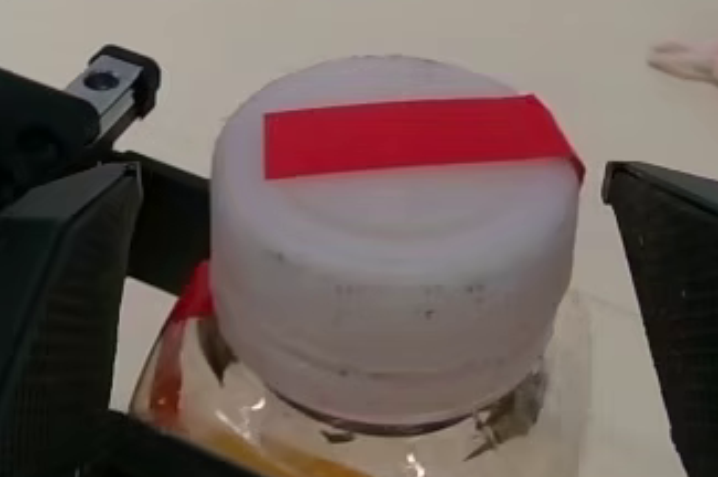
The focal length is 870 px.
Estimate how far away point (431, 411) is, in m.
0.10
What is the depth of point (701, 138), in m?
0.41
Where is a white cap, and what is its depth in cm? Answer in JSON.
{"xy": [392, 297], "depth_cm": 9.0}
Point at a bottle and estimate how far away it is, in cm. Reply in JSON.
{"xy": [376, 345], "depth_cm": 9.4}
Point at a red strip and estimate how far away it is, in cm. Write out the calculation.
Location: (336, 140)
Edge pixels: (265, 139), (564, 136)
Span in the image = sqrt((564 - 265)^2 + (139 - 136)^2) = 299 px
Physical span: about 3.6 cm
Depth = focal length * physical span / span in the image = 870 * 3.6 / 299 = 10.5 cm
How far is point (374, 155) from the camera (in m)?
0.10
